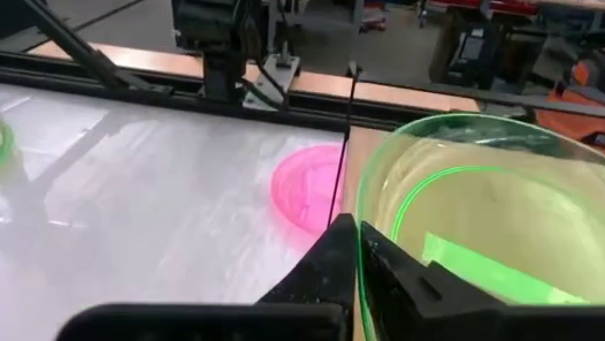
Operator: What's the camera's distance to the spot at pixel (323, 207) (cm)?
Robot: The spot at pixel (323, 207) lies at roughly 37.1 cm from the camera.
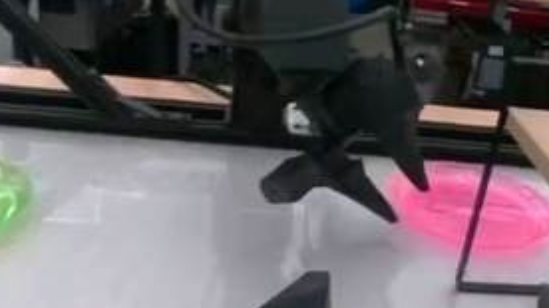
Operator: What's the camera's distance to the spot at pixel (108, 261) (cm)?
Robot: The spot at pixel (108, 261) lies at roughly 47.2 cm from the camera.
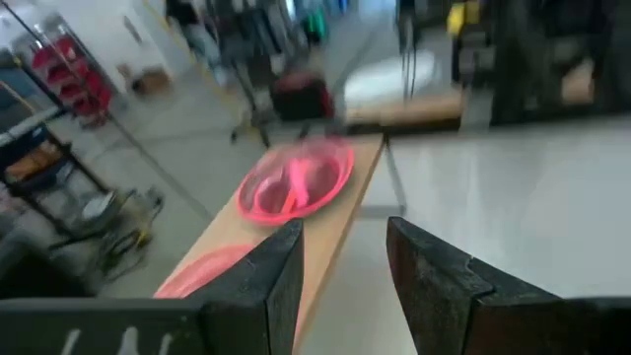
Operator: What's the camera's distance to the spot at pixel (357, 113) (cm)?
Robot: The spot at pixel (357, 113) lies at roughly 81.1 cm from the camera.
